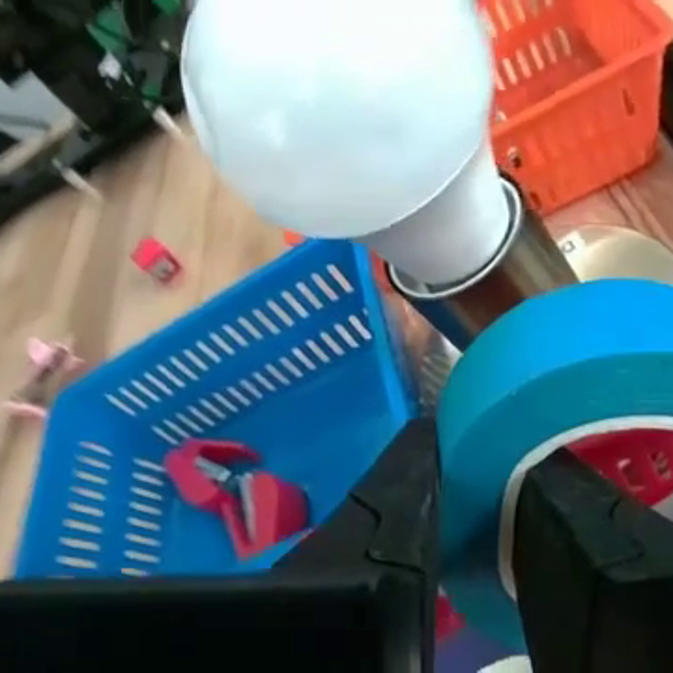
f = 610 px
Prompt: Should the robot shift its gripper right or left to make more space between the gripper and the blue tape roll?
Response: left

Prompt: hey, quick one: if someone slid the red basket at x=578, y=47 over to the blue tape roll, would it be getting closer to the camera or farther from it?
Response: closer

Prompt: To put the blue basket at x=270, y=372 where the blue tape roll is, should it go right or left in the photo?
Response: right

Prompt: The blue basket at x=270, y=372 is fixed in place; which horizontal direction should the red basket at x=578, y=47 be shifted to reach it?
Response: left

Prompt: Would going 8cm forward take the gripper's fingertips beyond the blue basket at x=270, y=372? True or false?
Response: false

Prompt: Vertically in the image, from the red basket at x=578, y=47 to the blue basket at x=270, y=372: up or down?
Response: down

